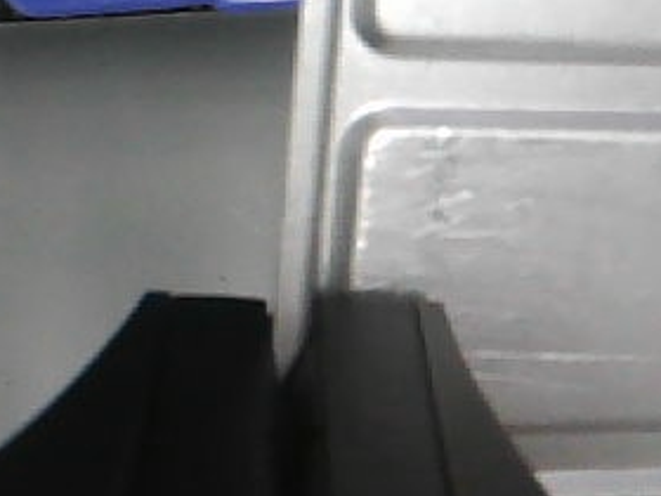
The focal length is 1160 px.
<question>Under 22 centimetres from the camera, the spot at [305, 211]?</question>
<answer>yep</answer>
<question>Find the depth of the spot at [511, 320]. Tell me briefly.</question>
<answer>The estimated depth of the spot at [511, 320] from the camera is 14.3 centimetres.</answer>
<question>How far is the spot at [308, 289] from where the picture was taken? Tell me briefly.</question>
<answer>The range from the camera to the spot at [308, 289] is 12.6 centimetres.</answer>
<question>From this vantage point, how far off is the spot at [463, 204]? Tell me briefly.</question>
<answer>Relative to the camera, the spot at [463, 204] sits at a depth of 13.6 centimetres.</answer>
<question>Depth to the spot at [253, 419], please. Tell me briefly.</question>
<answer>The distance between the lens and the spot at [253, 419] is 9.4 centimetres.</answer>
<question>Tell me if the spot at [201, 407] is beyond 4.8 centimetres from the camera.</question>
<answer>yep</answer>
